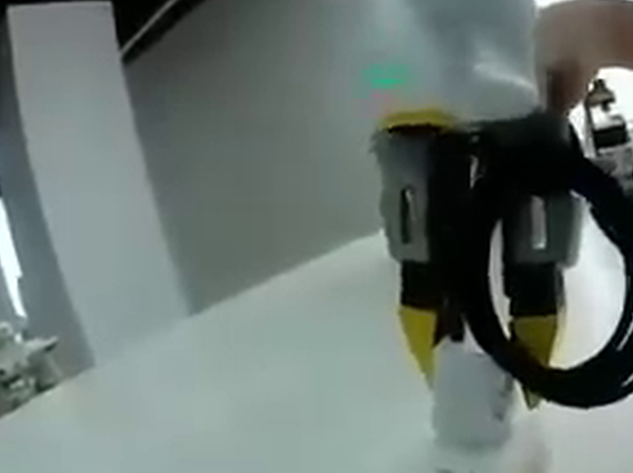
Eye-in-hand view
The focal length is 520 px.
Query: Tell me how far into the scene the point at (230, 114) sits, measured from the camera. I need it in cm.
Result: 312.5cm.
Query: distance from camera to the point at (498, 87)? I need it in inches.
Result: 6.4in.
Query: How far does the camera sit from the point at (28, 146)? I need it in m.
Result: 2.474m.
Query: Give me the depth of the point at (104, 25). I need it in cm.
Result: 288.0cm.
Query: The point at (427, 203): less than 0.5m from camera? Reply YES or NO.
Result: YES.
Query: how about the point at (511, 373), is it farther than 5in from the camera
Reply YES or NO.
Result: YES.
